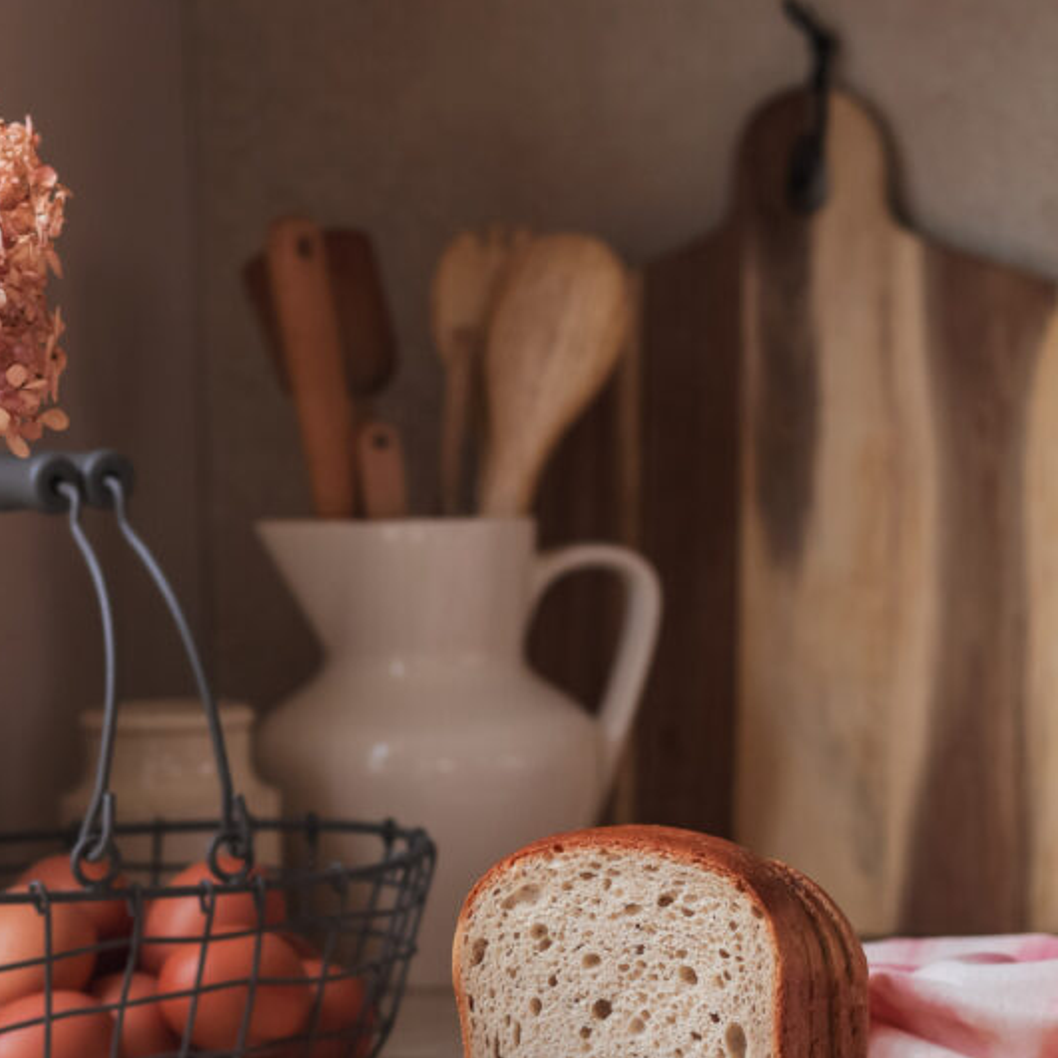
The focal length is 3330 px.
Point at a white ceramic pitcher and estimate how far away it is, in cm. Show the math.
Location: (447, 692)
Edge pixels: (395, 525), (447, 979)
Span in pixels = √((447 - 395)² + (979 - 525)²) = 457 px
Real span ≈ 20.9 cm
Depth = focal length · real span / span in pixels = 3330 · 20.9 / 457 = 152.3 cm
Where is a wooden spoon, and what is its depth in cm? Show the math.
Location: (311, 361)
Edge pixels: (287, 218), (339, 513)
Span in pixels = √((339 - 287)² + (513 - 218)²) = 300 px
Real span ≈ 13.9 cm
Depth = focal length · real span / span in pixels = 3330 · 13.9 / 300 = 154.3 cm
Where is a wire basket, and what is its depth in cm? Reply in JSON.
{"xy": [134, 925], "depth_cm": 121.6}
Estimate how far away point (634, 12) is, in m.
1.715
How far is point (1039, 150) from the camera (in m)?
1.660
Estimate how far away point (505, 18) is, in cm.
173.5
